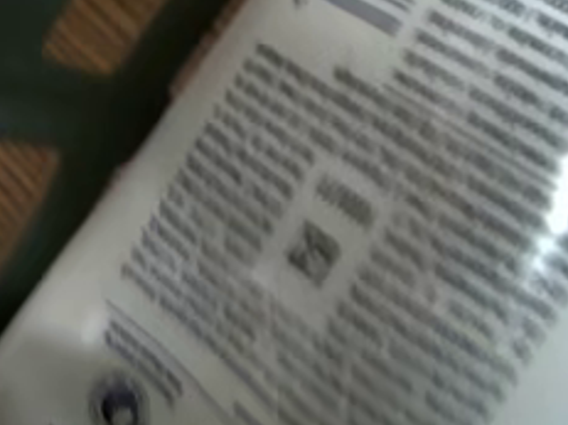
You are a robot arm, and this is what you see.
For this image, determine the depth of pixel (x=529, y=175). Tell me briefly. Answer: It's about 67 millimeters away.
For this image, determine the depth of pixel (x=544, y=192). Tell me briefly. Answer: It's about 67 millimeters away.
For this image, determine the depth of pixel (x=291, y=45). Tell me briefly. Answer: It's about 75 millimeters away.
For this image, determine the depth of pixel (x=416, y=72). Tell me briefly. Answer: It's about 70 millimeters away.
For this image, determine the depth of pixel (x=436, y=276). Tell me briefly. Answer: It's about 70 millimeters away.
For this image, determine the depth of pixel (x=522, y=40). Tell me briefly. Answer: It's about 67 millimeters away.
Let me know the depth of pixel (x=158, y=354). Tell me briefly. Answer: Roughly 80 millimeters.
Estimate the true distance between pixel (x=522, y=40) and pixel (x=158, y=354). Tell me briefly. Answer: 45 millimeters
